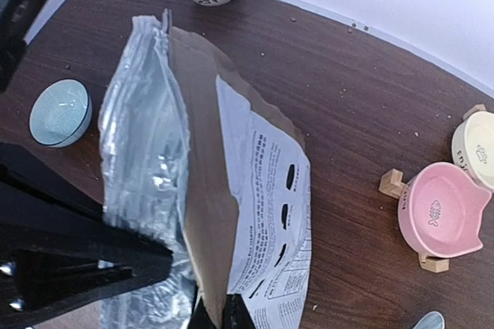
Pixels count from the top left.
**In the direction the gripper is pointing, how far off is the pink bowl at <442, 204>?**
0.208 m

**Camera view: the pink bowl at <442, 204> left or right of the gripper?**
right

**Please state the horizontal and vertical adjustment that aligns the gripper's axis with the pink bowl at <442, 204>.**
right: 0.313 m, then down: 0.120 m

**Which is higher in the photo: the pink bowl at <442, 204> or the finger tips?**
the pink bowl at <442, 204>

